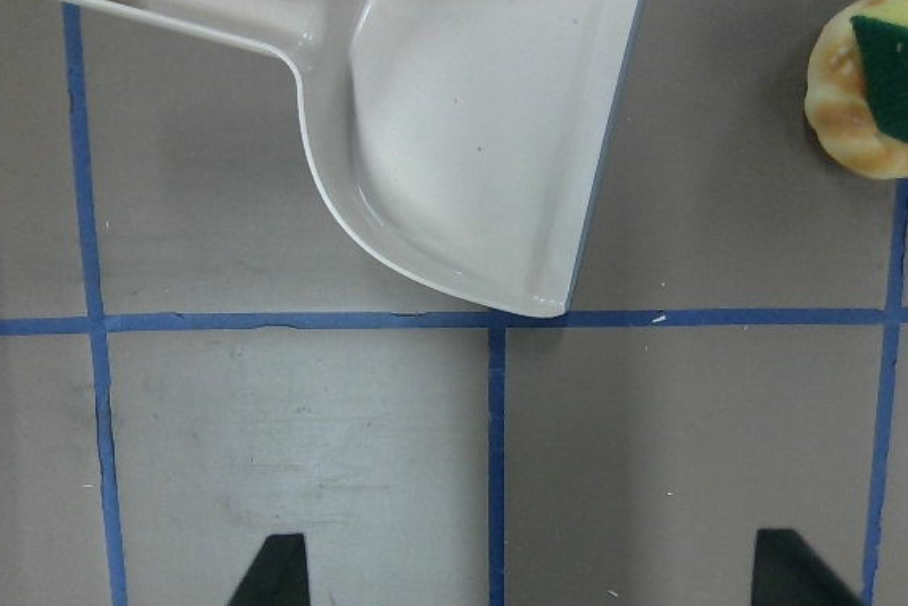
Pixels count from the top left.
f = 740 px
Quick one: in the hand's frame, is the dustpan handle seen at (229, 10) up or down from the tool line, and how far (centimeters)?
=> 16.0 cm up
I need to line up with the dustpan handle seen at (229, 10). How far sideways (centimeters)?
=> 13.5 cm to the left
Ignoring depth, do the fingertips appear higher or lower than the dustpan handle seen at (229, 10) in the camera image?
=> lower
